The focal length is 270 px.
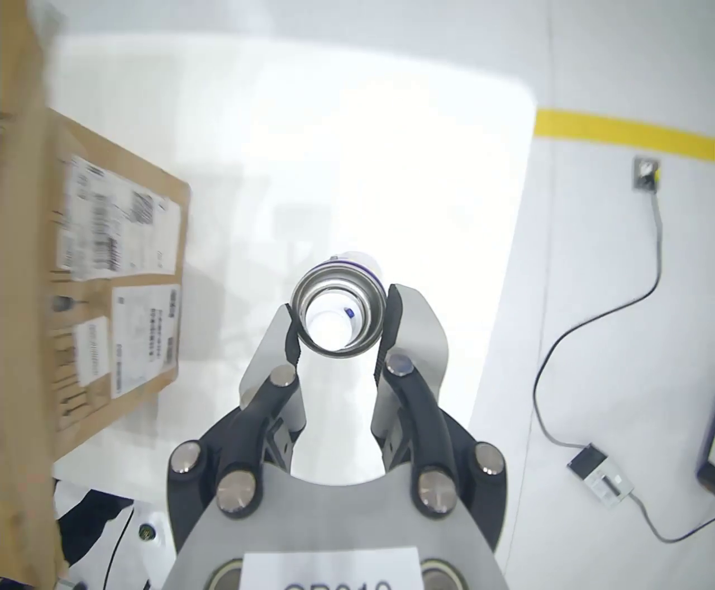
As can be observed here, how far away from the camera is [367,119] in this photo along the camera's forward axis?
0.28 m

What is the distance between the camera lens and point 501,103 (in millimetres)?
276

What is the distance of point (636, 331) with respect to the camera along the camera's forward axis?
0.86 meters

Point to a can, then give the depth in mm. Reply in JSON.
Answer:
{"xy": [338, 303], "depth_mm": 105}

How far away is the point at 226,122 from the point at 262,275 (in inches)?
6.78

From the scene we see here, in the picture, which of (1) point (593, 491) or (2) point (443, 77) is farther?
(1) point (593, 491)

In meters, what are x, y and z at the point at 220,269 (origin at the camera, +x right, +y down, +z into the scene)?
(-0.145, -0.026, 0.303)

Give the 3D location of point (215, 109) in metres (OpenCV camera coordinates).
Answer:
(-0.144, -0.201, 0.281)

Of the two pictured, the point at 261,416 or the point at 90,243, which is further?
the point at 90,243

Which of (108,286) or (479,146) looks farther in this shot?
(479,146)

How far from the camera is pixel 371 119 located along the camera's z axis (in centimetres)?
28.0

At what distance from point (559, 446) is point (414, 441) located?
1213 mm

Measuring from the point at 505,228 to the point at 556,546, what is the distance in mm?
1399

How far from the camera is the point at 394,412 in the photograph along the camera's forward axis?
0.263 ft

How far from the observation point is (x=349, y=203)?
0.955 ft

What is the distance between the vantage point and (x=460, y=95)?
276mm

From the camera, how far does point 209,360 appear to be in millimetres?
317

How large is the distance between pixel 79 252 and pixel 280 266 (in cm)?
16.7
